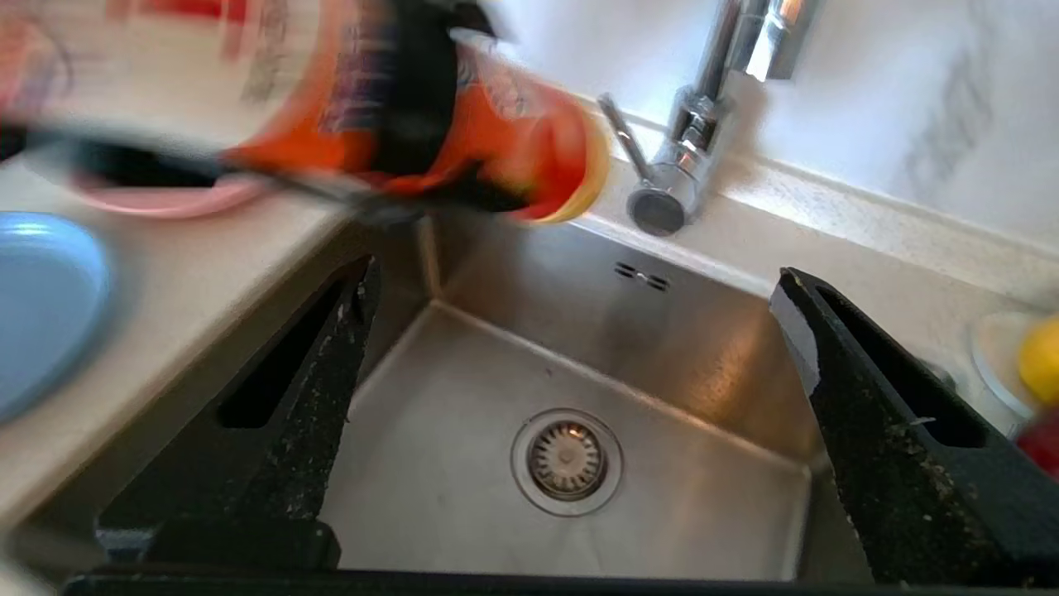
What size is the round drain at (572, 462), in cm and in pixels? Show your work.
True size ≈ 11.8 cm
Edges: (511, 462), (621, 462)
Apparent size = 621 − 511 = 110 px
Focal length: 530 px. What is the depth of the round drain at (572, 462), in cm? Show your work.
Distance = focal length × true size / apparent size = 530 × 11.8 / 110 = 56.9 cm
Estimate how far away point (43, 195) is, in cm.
48.3
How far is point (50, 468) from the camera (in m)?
0.33
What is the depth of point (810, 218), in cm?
47.4
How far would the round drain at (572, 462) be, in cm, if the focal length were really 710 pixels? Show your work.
Distance = focal length × true size / apparent size = 710 × 11.8 / 110 = 76.2 cm
